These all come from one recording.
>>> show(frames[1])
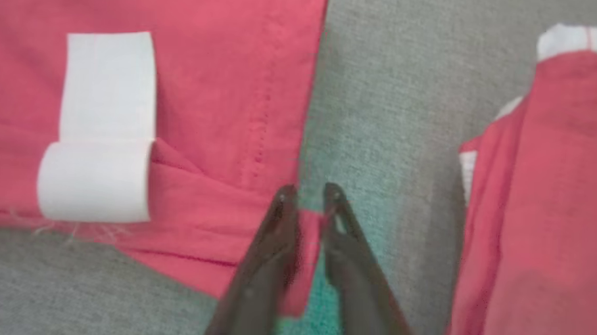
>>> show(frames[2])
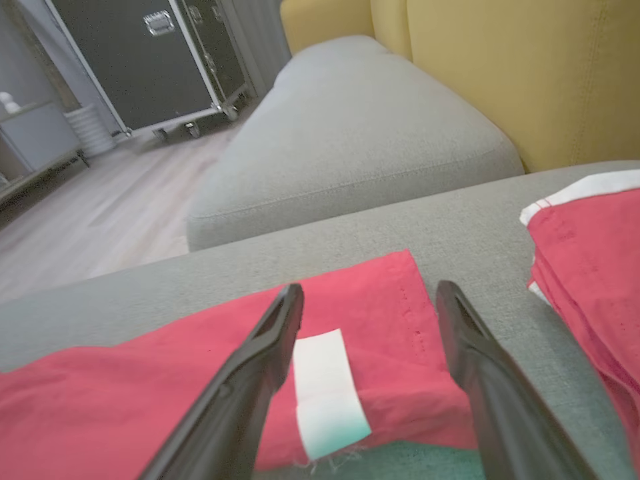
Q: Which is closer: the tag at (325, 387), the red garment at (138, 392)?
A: the tag
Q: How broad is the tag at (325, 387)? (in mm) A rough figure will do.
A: 26 millimetres
